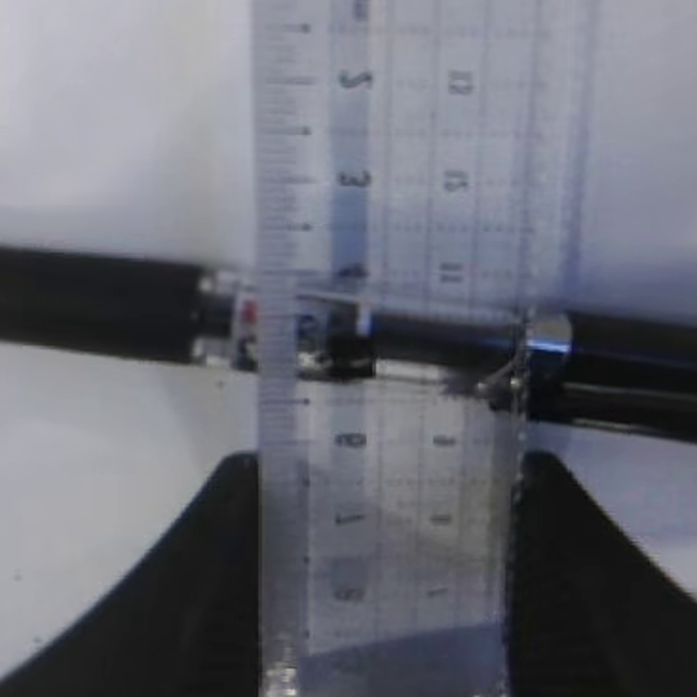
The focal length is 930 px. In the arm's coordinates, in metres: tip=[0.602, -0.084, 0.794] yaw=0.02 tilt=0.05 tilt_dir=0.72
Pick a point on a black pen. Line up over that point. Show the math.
Black pen: at (25, 295)
Where the gripper would land: (382, 482)
Gap right in the image ≈ -0.039 m
Gap up in the image ≈ 0.029 m
Image right, in the arm's axes = (cos(yaw), sin(yaw)) = (cos(0.02), sin(0.02)) = (1.000, 0.020)
Image up, in the arm's axes = (-sin(yaw), cos(yaw)) = (-0.020, 1.000)
Move = gap right * image right + gap up * image up = -0.039 * (1.000, 0.020) + 0.029 * (-0.020, 1.000) = (-0.040, 0.028) m
New position = tip + move = (0.602, -0.084) + (-0.040, 0.028) = (0.562, -0.056) m
Distance to move = sqrt((-0.040)^2 + 0.028^2) = 0.049 m
Already lined up (within 0.02 m)? 0.049 >= 0.02, so no
